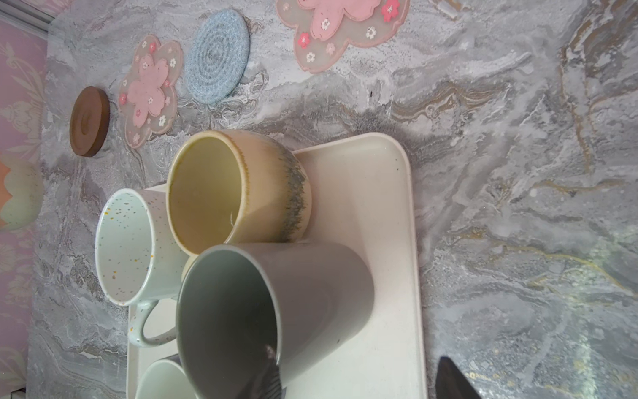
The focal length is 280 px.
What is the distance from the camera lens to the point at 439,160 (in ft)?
0.692

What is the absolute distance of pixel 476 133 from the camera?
19.8cm

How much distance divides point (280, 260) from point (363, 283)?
0.084 m

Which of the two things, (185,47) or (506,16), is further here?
(185,47)

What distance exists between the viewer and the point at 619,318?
14.2cm

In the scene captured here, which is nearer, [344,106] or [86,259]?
[344,106]

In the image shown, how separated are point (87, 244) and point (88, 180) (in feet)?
0.326

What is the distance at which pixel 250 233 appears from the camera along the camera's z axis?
0.200 m

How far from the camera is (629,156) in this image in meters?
0.148

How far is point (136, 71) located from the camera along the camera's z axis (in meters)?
0.473

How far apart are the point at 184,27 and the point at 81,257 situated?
0.383m

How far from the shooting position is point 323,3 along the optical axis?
0.947 ft

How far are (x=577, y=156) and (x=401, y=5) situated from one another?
6.97 inches

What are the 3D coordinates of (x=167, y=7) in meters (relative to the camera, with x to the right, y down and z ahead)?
(-0.211, -0.255, 0.449)

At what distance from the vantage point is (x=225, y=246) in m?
0.158

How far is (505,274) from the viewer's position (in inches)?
6.97

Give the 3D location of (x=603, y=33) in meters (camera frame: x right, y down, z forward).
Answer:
(0.180, -0.099, 0.162)

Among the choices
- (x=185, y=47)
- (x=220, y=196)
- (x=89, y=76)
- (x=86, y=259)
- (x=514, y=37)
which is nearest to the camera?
(x=514, y=37)

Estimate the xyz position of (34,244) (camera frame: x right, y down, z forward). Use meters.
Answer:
(-0.548, 0.084, 0.630)

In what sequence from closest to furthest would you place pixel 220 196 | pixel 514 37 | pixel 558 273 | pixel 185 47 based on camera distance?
pixel 558 273
pixel 514 37
pixel 220 196
pixel 185 47

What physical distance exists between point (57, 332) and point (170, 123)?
1.357 ft

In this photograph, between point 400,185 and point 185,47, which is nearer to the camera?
point 400,185

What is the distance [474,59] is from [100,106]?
55.4cm
